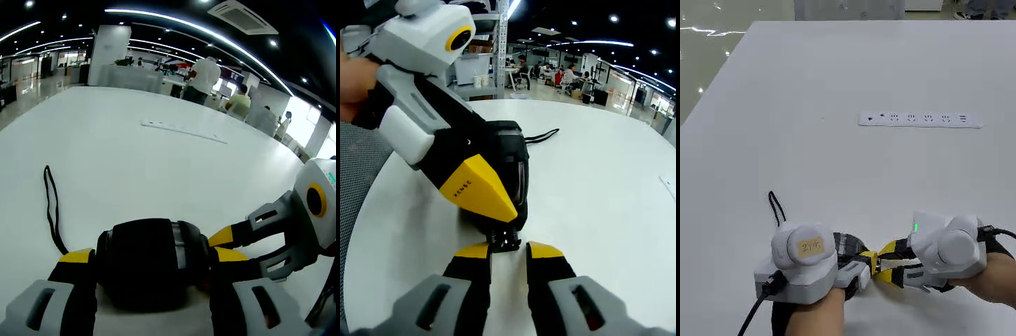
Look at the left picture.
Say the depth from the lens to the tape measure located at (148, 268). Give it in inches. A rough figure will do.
~2 in
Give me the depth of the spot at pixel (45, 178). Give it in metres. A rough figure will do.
~0.17 m
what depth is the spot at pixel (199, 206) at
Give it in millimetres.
~210 mm
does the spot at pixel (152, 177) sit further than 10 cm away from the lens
yes
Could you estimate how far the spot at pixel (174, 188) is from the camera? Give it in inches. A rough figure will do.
~9 in
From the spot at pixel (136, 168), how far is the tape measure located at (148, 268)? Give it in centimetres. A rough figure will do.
~19 cm
